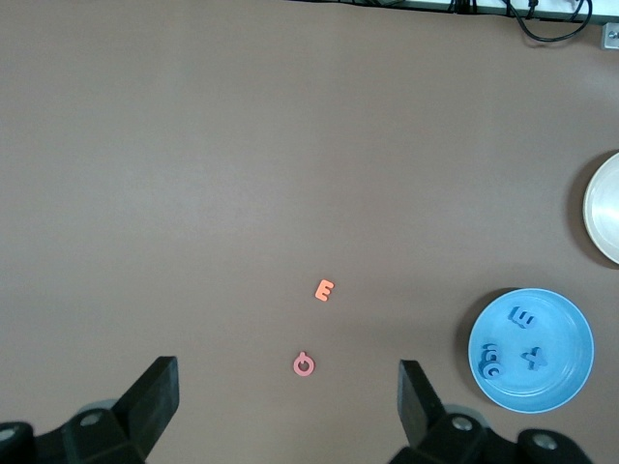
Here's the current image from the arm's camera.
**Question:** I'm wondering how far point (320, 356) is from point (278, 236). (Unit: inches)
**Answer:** Approximately 8.2 inches.

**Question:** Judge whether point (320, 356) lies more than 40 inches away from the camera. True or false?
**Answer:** False

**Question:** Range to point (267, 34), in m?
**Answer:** Depth: 0.608 metres.

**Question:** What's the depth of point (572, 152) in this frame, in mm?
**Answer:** That's 609 millimetres.

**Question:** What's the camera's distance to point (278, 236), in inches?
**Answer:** It's about 24.0 inches away.

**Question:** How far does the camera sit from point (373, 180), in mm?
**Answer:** 609 millimetres.

